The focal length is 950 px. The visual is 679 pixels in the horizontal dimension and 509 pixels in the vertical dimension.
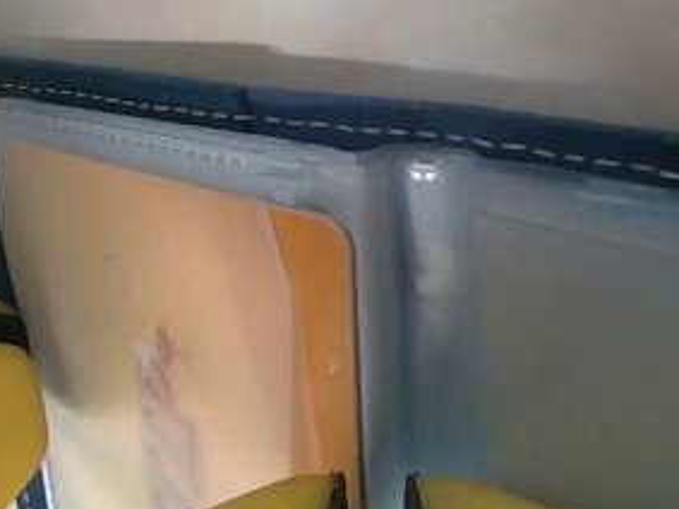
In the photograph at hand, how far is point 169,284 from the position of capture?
0.371 ft

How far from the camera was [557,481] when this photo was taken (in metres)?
0.090

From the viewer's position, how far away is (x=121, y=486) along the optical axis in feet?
0.436

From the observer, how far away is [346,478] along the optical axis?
10.4cm

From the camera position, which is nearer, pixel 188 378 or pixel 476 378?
pixel 476 378

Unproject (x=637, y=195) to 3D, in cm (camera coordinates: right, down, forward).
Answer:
(2.5, -0.5, 7.7)

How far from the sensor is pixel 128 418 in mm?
127

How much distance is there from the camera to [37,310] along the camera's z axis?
0.134 m

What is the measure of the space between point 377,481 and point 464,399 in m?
0.015

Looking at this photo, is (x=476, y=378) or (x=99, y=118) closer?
(x=476, y=378)

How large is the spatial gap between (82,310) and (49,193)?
0.053 feet

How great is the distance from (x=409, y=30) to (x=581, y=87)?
18mm

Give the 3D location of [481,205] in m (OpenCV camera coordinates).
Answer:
(0.013, -0.005, 0.086)

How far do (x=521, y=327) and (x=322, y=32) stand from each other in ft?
0.115

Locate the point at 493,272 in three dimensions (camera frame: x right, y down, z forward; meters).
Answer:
(0.014, 0.002, 0.087)

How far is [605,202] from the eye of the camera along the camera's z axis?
0.079m

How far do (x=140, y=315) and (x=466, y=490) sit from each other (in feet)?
0.163

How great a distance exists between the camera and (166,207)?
10.9 centimetres

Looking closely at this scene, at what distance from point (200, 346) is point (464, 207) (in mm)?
41

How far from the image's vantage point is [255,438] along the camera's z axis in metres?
0.112

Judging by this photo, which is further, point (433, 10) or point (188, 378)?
point (188, 378)
